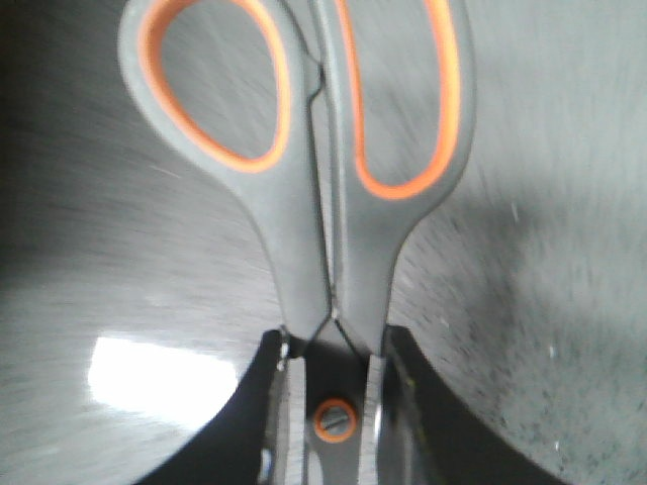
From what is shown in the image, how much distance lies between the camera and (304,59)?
106 mm

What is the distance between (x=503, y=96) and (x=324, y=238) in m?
0.188

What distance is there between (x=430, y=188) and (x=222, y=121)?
174 mm

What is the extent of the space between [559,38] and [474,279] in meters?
0.138

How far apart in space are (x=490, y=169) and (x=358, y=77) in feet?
0.530

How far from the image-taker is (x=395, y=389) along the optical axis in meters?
0.086

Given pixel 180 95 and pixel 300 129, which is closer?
pixel 300 129

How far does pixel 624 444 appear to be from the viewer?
0.747 feet

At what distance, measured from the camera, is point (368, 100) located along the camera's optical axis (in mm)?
262

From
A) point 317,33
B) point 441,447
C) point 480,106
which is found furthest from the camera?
point 480,106

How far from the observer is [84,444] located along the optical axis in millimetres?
232

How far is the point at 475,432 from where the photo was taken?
0.073 meters

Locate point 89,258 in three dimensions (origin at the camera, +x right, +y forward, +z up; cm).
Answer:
(-11.8, 24.7, -1.3)

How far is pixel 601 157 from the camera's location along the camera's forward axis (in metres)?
0.254

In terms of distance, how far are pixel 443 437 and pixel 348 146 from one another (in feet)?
0.204

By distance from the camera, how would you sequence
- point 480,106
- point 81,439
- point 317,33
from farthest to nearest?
1. point 480,106
2. point 81,439
3. point 317,33

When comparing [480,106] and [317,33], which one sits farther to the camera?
[480,106]

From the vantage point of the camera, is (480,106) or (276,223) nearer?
(276,223)

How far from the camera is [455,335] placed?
0.771ft

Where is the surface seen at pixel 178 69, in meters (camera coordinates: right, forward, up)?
(-0.079, 0.264, 0.086)

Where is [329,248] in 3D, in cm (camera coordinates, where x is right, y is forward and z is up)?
(0.1, 17.2, -0.6)

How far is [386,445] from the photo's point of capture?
70mm

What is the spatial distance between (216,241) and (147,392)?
0.256 feet
